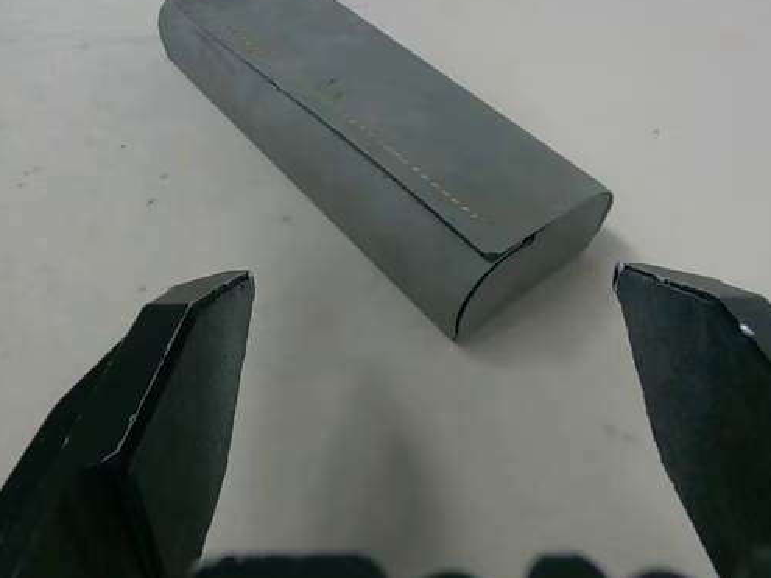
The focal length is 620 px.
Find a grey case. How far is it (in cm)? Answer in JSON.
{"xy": [455, 201], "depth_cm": 13.6}
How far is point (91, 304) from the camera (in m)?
0.146
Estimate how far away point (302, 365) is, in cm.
13.9
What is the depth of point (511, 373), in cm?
14.1
